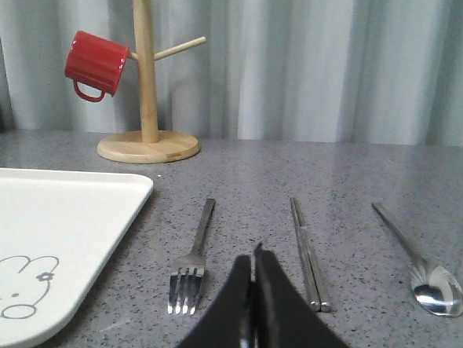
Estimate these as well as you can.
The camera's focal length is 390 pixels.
Operator: If one person said the fork at (185, 279) is left of the spoon at (436, 289) and another said the spoon at (436, 289) is left of the fork at (185, 279), which claim would be right, the first claim or the second claim?
Robot: The first claim.
Operator: Sweeping your eyes across the image from left to right, which do you reach first, the spoon at (436, 289) or the fork at (185, 279)?
Robot: The fork.
Operator: To slide the white plate at (65, 220) away from the centre of the photo, which side of it should I push, left or right?
Robot: Right.
Operator: If one sentence says the white plate at (65, 220) is not left of centre and another says the white plate at (65, 220) is not right of centre, which sentence is wrong, the first or the second?
Robot: The first.
